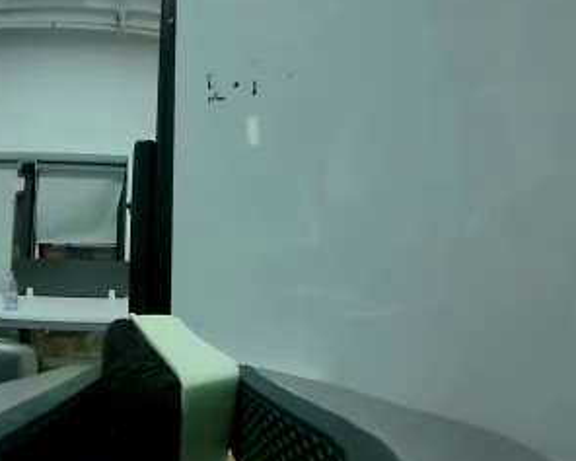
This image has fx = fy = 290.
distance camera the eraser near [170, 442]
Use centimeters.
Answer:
6.6
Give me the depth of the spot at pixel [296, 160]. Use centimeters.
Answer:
15.8
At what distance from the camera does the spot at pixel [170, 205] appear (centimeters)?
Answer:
20.4
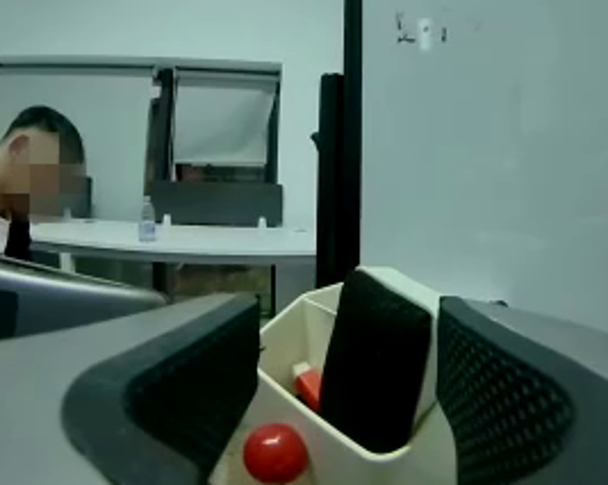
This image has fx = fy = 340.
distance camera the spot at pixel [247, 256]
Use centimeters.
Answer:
153.7
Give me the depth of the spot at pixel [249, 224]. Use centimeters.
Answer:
201.1
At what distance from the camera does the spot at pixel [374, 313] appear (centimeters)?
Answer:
14.7
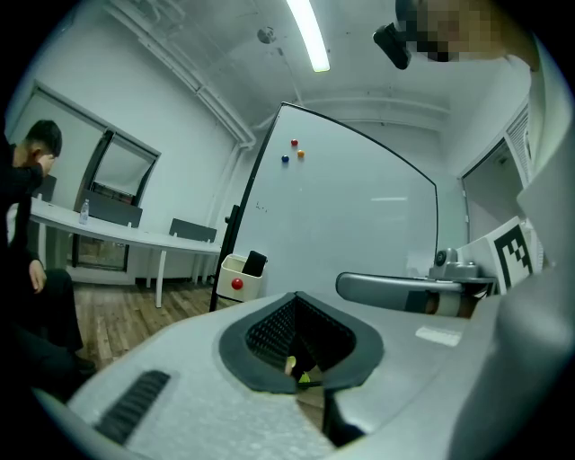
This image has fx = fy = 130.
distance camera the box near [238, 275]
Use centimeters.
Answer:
34.1
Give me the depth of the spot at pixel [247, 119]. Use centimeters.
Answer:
214.6
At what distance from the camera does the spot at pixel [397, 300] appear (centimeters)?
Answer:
7.0
